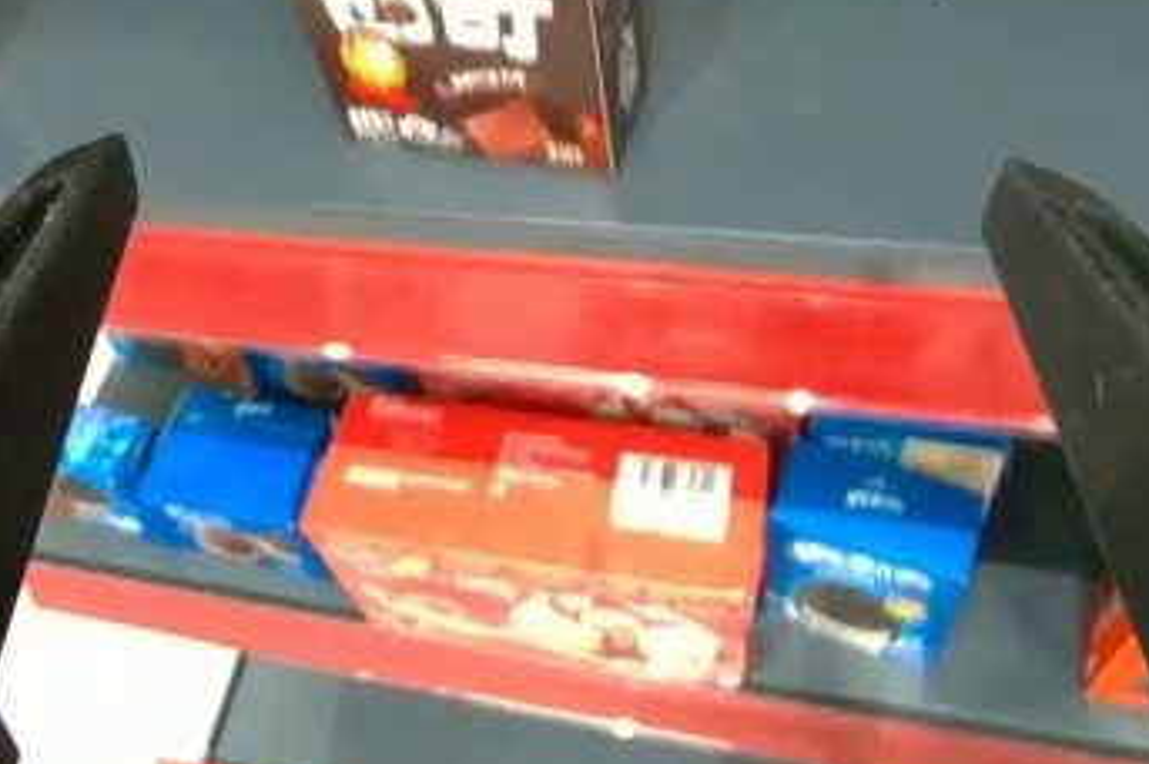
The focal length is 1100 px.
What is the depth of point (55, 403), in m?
0.11
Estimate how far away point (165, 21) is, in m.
0.42
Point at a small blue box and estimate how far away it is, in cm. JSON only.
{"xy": [886, 484], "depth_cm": 55.6}
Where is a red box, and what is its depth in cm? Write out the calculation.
Position in the image: (544, 534)
Edge pixels: (308, 508), (759, 567)
Apparent size = √((759 - 308)² + (567 - 508)²) = 455 px
Actual size ≈ 23.6 cm
Distance from the camera = focal length · actual size / apparent size = 1100 · 23.6 / 455 = 57.1 cm
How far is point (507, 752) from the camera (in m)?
1.02
